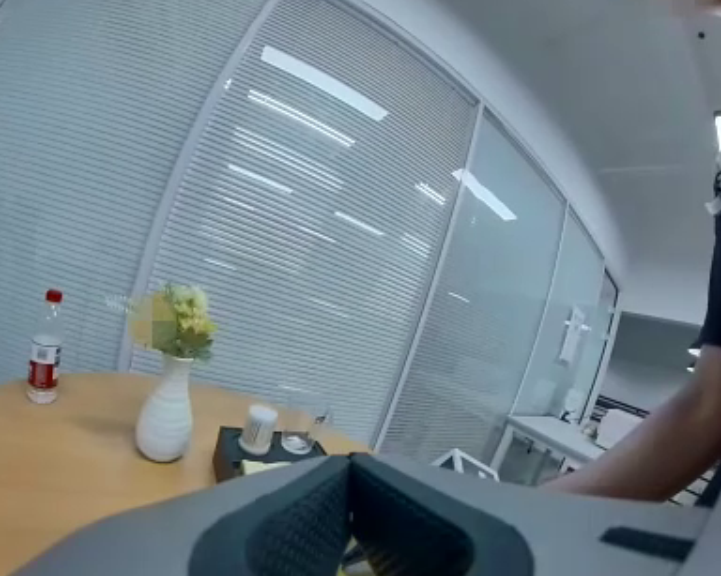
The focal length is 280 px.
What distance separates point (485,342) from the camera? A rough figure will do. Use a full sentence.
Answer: Measured from the camera, point (485,342) is 155 centimetres away.
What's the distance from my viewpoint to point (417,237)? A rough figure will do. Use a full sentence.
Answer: The depth of point (417,237) is 124 centimetres.
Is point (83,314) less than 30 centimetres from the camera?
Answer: Nope.
